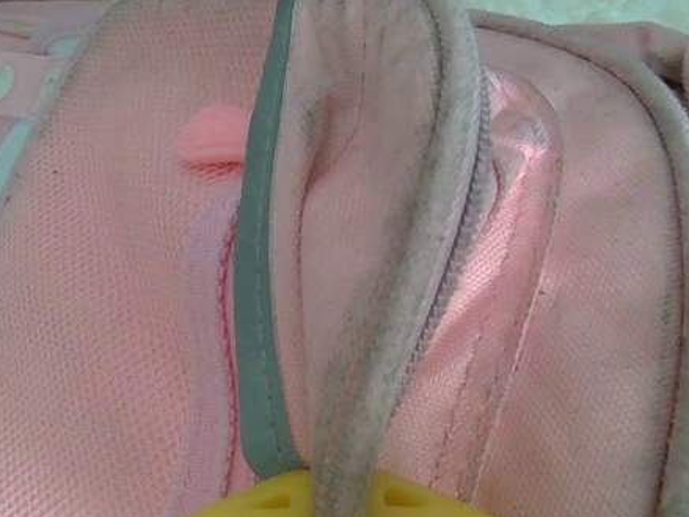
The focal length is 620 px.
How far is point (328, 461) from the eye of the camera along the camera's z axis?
3.04 inches

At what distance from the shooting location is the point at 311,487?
8.2 centimetres

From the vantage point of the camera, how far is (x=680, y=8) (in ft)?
1.535

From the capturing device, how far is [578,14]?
0.445 metres

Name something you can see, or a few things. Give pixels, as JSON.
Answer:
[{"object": "pink backpack", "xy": [74, 305]}]

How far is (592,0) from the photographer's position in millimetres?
452

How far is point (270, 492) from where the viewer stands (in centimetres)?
8.1
